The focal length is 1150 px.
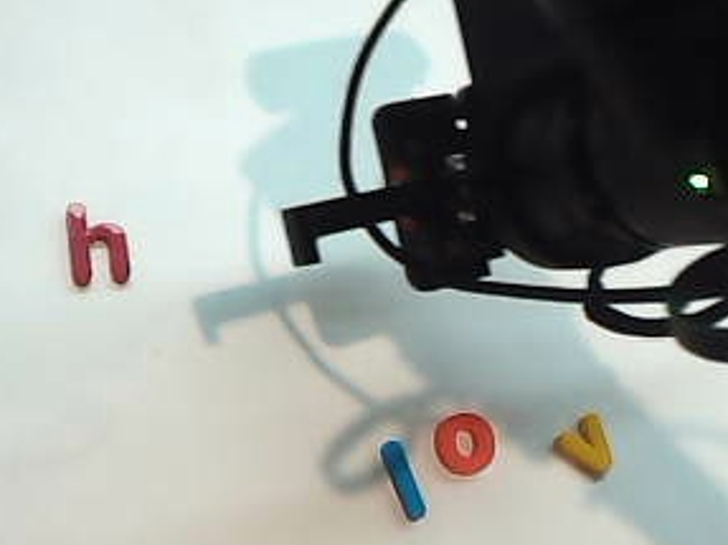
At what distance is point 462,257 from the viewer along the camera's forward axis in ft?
1.15

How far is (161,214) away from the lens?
463 mm

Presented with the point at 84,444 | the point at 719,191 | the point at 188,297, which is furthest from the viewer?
the point at 188,297

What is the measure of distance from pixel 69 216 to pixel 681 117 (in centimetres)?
27.1

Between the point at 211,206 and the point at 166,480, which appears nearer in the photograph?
the point at 166,480

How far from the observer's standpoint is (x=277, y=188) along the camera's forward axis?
481 millimetres

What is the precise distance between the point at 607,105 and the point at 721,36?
1.38 inches

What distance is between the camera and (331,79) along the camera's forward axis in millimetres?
508

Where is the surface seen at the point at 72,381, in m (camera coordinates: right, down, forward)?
(-0.104, 0.039, 0.431)

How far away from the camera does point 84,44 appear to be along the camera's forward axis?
48.3 cm

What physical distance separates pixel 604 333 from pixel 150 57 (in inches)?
8.83

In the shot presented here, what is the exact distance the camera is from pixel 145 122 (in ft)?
1.56

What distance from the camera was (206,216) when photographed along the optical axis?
1.537 ft

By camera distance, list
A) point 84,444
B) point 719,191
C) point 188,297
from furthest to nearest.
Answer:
point 188,297, point 84,444, point 719,191

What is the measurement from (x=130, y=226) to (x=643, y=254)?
0.736ft

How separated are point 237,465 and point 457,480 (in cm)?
8.6

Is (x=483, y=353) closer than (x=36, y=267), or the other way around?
(x=36, y=267)

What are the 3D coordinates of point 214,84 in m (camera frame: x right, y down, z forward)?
(-0.062, -0.079, 0.491)

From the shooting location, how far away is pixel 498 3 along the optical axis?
0.33 meters

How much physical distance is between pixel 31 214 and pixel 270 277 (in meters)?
0.09

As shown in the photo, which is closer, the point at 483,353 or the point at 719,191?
the point at 719,191

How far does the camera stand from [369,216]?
0.33 m

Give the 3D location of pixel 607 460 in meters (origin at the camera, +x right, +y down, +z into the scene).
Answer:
(0.100, 0.078, 0.467)
